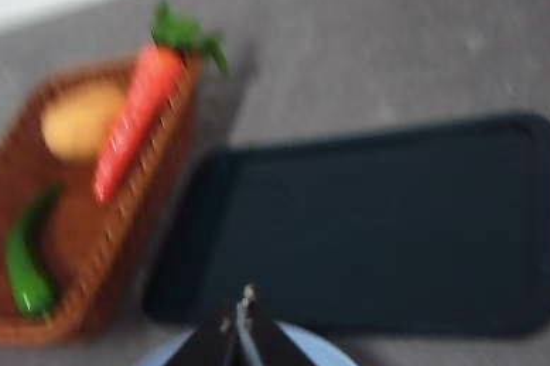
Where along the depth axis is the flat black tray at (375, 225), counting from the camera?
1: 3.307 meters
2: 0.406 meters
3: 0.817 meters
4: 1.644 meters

2: 0.406 meters

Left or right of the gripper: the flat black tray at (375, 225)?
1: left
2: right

2: right

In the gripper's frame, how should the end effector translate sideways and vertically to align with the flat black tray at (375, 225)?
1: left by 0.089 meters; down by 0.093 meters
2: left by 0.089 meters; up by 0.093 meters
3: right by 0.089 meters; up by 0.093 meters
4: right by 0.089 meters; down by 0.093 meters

4: right by 0.089 meters; down by 0.093 meters

